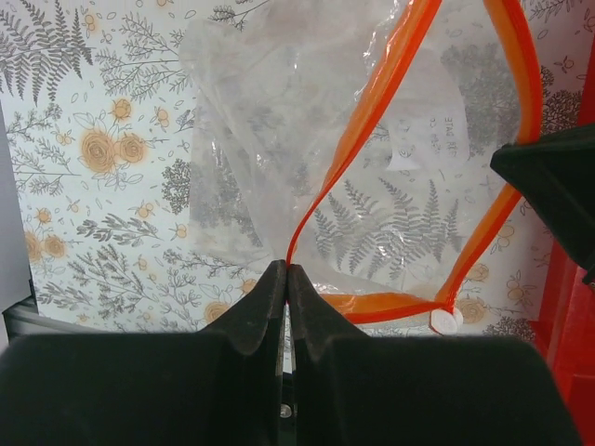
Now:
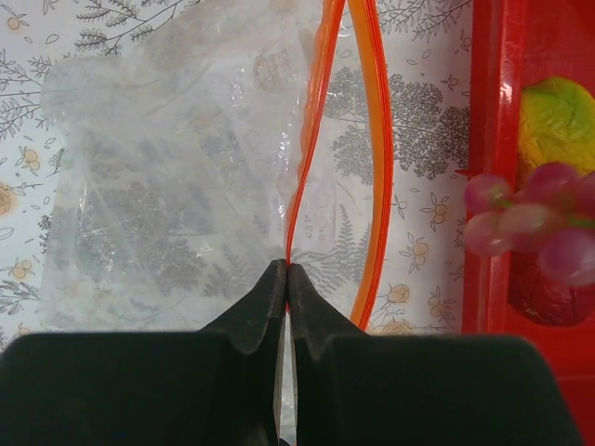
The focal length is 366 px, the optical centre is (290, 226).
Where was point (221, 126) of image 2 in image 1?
[326, 98]
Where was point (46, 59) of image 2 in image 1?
[184, 32]
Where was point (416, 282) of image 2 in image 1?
[496, 263]
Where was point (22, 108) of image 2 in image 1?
[160, 73]
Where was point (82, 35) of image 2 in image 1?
[215, 11]
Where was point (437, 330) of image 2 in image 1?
[512, 313]
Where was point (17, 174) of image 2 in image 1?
[150, 129]
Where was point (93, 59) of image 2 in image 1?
[221, 32]
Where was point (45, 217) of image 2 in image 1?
[167, 168]
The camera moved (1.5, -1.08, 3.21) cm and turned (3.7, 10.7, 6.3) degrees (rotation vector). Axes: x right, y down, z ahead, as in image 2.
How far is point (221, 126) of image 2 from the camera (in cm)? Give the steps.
In image 1: (326, 98)
Lens distortion: small
Corrected for the turn = (326, 98) rotated by (-3.7, -10.7, -6.3) degrees = (245, 124)
Parallax in x = 245 - 221 = 24 px
Pixels from centre = 245 - 290 = -45 px
Depth = (focal length * move right - pixels from centre * move ahead) / parallax = (366 * 1.5 - (-45) * 3.21) / 24 = (549 - (-144.45)) / 24 = 693.45 / 24 = 28.9 cm
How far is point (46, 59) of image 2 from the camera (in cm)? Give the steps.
In image 1: (184, 32)
Lens distortion: small
Corrected for the turn = (184, 32) rotated by (-3.7, -10.7, -6.3) degrees = (89, 64)
Parallax in x = 89 - 46 = 43 px
Pixels from centre = 89 - 290 = -201 px
Depth = (focal length * move right - pixels from centre * move ahead) / parallax = (366 * 1.5 - (-201) * 3.21) / 43 = (549 - (-645.21)) / 43 = 1194.21 / 43 = 27.8 cm
